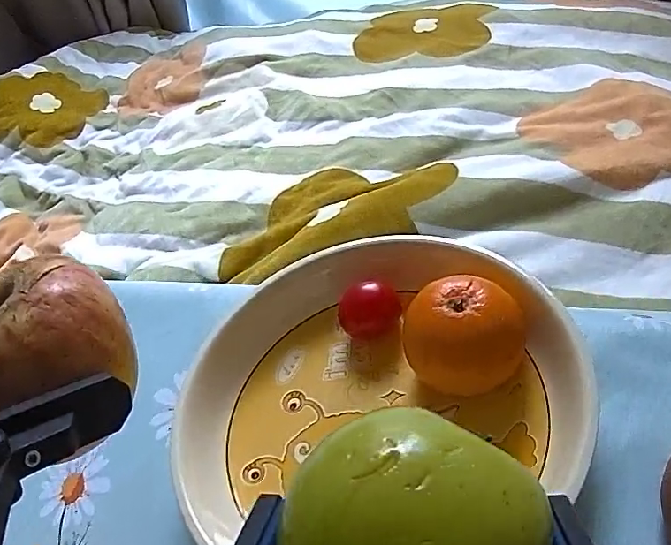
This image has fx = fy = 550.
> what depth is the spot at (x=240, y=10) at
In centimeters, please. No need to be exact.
148
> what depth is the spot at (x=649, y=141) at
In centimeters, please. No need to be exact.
61
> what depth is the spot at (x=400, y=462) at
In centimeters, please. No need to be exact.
9
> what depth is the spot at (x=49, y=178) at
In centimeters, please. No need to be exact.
100
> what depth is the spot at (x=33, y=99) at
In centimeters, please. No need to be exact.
109
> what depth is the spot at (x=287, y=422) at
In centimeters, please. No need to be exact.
27
